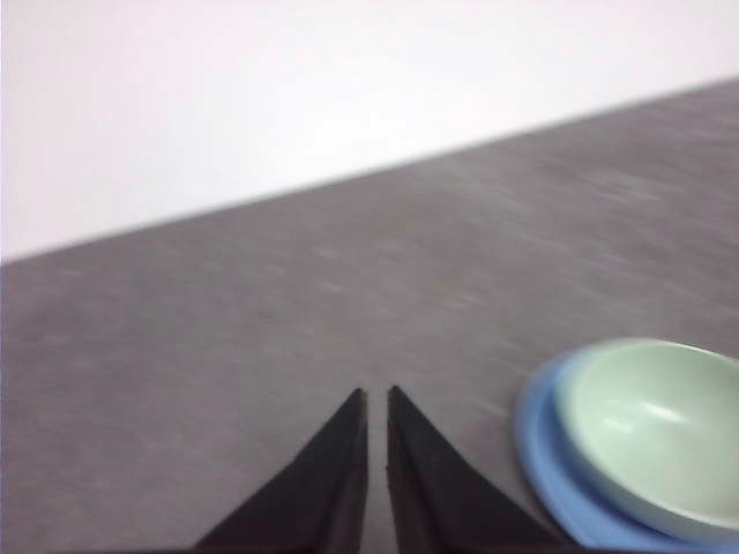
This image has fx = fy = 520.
Prompt: Is the distance from the camera to pixel (473, 334) smaller than the distance from the camera to pixel (620, 438)? Answer yes or no.
Response: No.

Prompt: Camera-to-pixel (532, 234) range in meters? Use a full sentence.
Response: Pixel (532, 234) is at a depth of 0.632 m.

Prompt: Distance of pixel (4, 290) from camera < 0.3 m? Answer yes or no.
Response: No.

Prompt: Which sits further from the lens, pixel (378, 287) or pixel (36, 218)? Use a full sentence.
Response: Of pixel (36, 218) and pixel (378, 287), the one with the larger depth is pixel (36, 218).

Prompt: How far is pixel (61, 485) from me, looking through this camera in meters? Use a full sentence.
Response: The distance between the lens and pixel (61, 485) is 0.394 m.

Prompt: Estimate how far pixel (4, 290) lies from pixel (378, 287) in the physical scene. Use meters. Use a full sentence.
Response: Pixel (378, 287) and pixel (4, 290) are 0.461 m apart.

Prompt: Can you estimate how far pixel (532, 234) is from pixel (620, 438) in meters? Use a full sentence.
Response: Pixel (620, 438) and pixel (532, 234) are 0.301 m apart.

